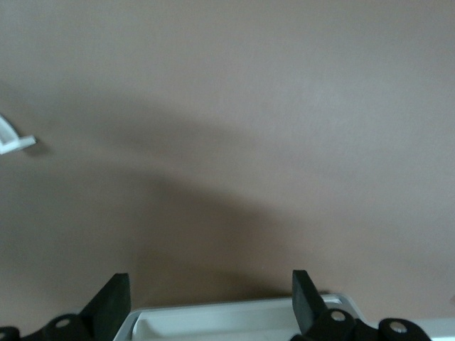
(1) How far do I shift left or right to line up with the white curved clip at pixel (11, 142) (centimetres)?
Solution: For the white curved clip at pixel (11, 142): 22.6 cm to the left.
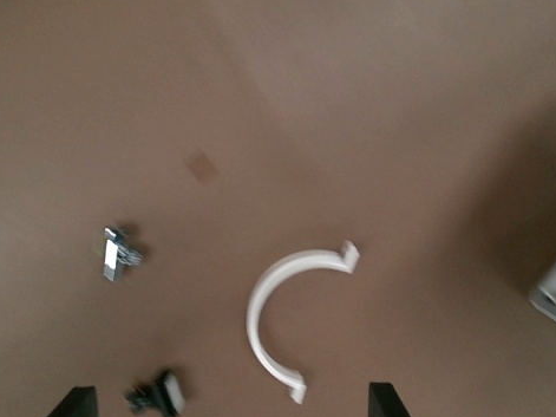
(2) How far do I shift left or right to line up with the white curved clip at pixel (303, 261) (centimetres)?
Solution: For the white curved clip at pixel (303, 261): 5.4 cm to the right.
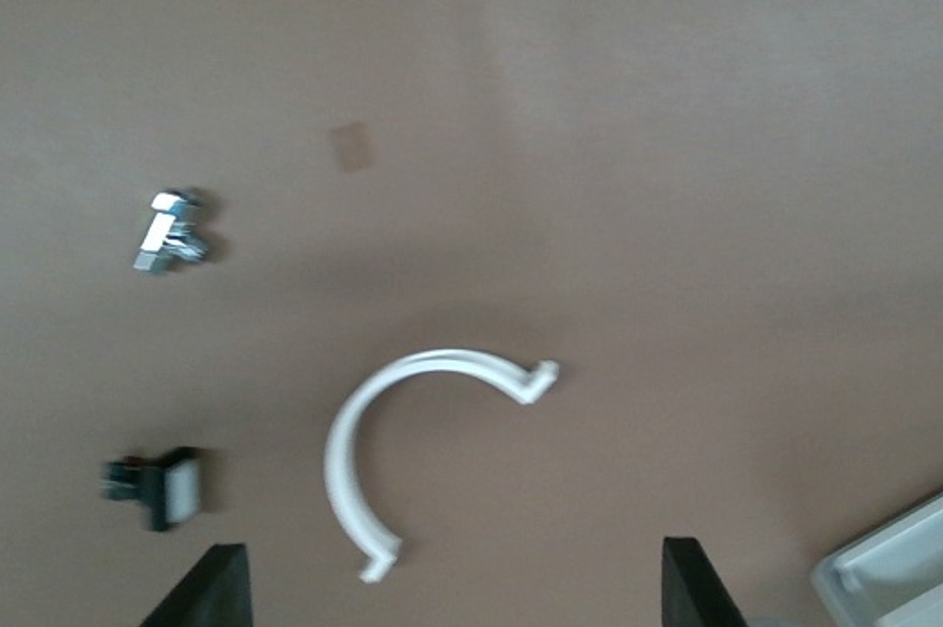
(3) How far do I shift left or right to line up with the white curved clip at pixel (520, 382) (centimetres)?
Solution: For the white curved clip at pixel (520, 382): 2.1 cm to the right.
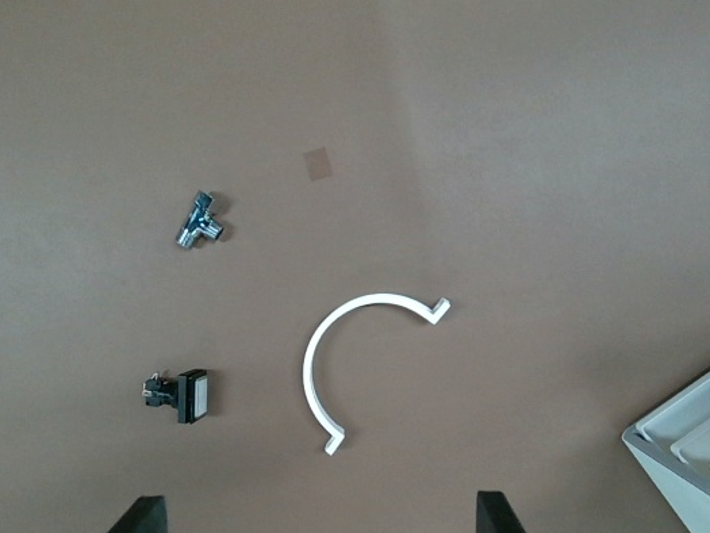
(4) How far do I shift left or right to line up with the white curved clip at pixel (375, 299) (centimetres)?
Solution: For the white curved clip at pixel (375, 299): 2.8 cm to the right.
